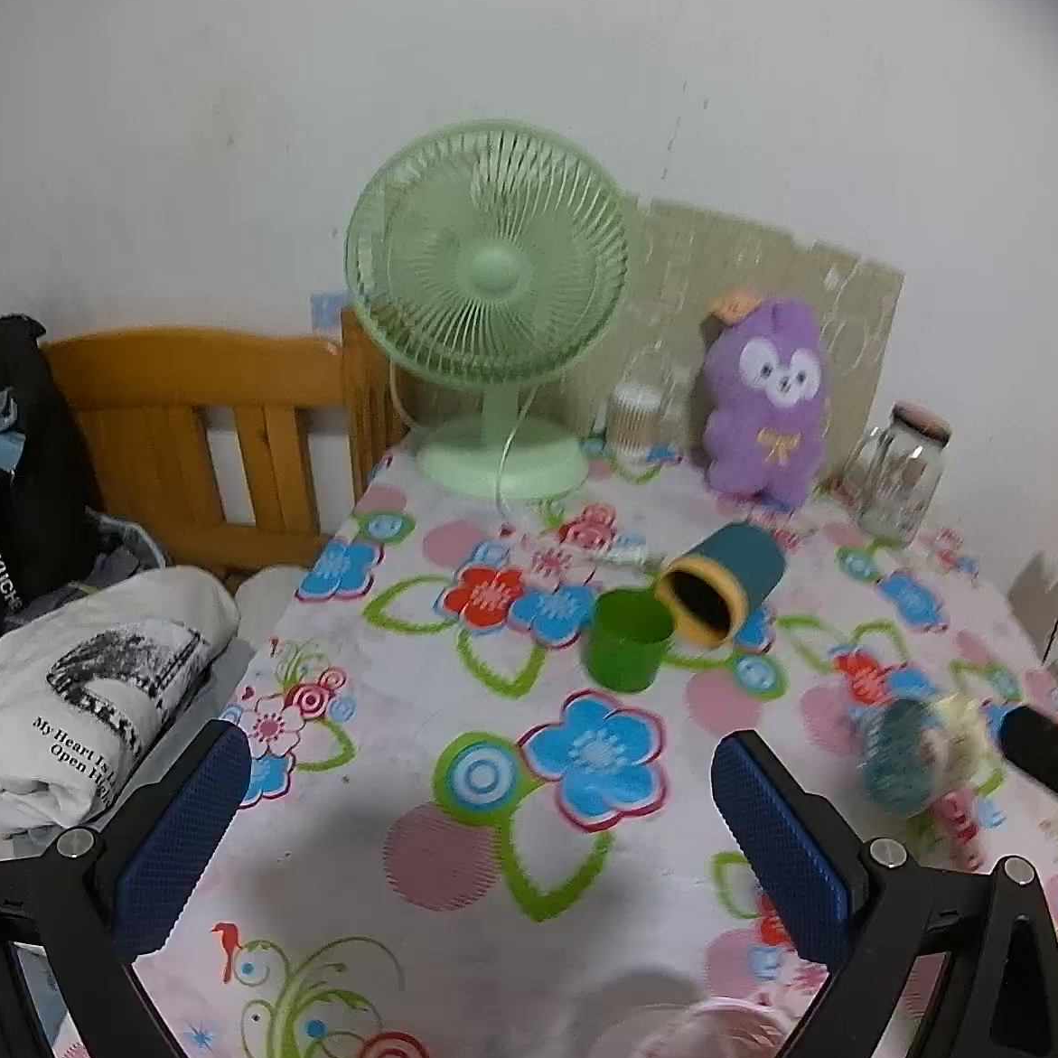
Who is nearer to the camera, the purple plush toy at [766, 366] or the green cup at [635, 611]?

The green cup, by the look of it.

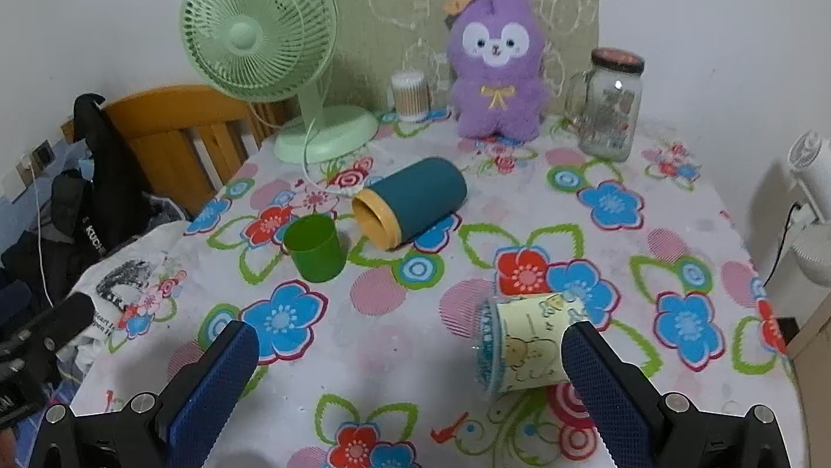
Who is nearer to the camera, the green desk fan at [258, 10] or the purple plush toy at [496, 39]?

The green desk fan, by the look of it.

